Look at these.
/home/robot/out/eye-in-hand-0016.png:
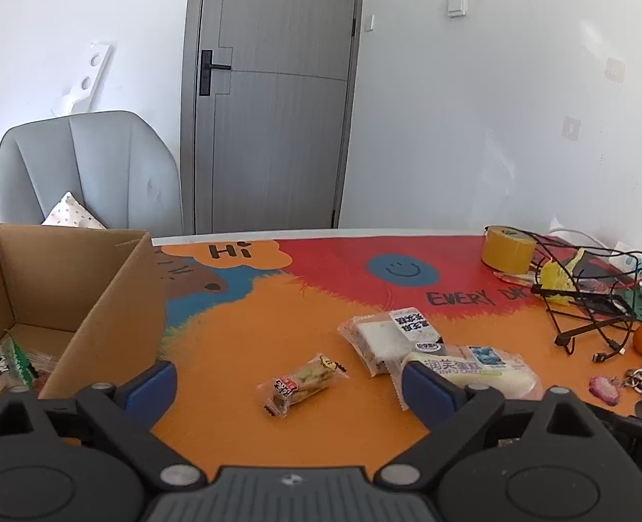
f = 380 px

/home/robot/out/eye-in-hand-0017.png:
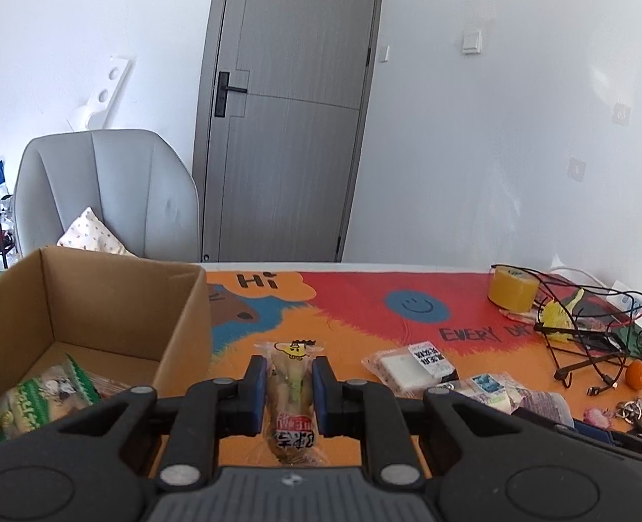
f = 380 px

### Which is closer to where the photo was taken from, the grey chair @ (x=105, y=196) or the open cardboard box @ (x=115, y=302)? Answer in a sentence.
It looks like the open cardboard box is nearer.

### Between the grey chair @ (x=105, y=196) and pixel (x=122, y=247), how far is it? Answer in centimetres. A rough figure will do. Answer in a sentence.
It's about 13 cm.

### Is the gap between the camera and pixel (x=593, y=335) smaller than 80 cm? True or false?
True.

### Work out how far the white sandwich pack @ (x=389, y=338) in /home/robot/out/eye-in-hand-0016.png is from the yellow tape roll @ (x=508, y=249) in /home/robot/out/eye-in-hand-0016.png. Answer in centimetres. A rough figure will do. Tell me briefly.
Around 30 cm.

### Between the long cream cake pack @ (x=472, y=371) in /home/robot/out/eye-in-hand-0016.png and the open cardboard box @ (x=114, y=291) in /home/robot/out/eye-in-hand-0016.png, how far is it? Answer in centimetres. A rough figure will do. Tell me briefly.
roughly 23 cm

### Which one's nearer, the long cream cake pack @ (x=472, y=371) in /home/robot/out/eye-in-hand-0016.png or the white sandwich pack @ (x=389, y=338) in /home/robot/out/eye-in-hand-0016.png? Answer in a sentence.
The nearer one is the long cream cake pack.

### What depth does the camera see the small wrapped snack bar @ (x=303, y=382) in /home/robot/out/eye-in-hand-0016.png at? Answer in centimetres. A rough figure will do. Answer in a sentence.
I'd say 24 cm.

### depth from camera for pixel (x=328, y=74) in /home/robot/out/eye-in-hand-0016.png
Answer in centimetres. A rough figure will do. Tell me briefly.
Around 174 cm.

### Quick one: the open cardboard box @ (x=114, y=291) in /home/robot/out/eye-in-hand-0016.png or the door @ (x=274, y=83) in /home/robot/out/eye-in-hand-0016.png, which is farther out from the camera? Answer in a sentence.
That's the door.

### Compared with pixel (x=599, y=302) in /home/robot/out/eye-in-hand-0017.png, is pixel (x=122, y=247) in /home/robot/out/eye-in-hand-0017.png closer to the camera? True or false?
False.

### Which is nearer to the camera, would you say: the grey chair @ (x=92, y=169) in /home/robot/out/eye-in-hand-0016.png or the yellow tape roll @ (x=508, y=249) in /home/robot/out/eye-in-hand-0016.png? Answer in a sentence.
The yellow tape roll is the nearer one.

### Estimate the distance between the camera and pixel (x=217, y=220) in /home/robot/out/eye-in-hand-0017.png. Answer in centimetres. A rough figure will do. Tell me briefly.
Roughly 187 cm from the viewpoint.

